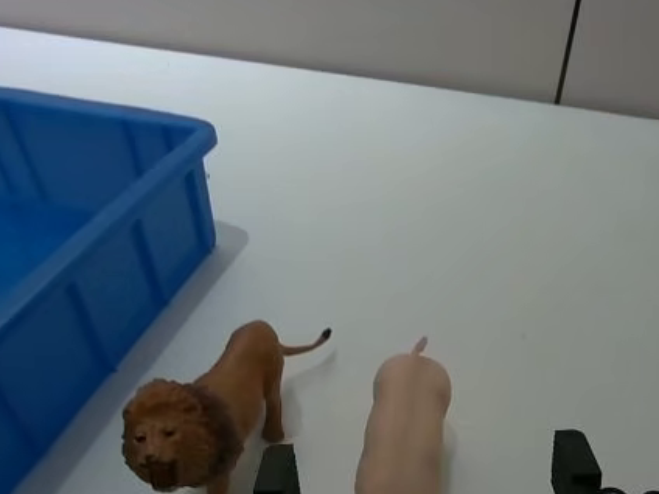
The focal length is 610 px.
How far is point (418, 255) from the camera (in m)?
0.360
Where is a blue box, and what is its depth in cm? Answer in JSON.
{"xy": [67, 118], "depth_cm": 32.6}
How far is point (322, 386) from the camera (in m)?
0.282
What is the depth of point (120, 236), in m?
0.262
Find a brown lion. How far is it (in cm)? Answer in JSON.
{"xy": [218, 407], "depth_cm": 19.6}
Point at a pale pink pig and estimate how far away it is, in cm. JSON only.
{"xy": [403, 445], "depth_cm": 20.9}
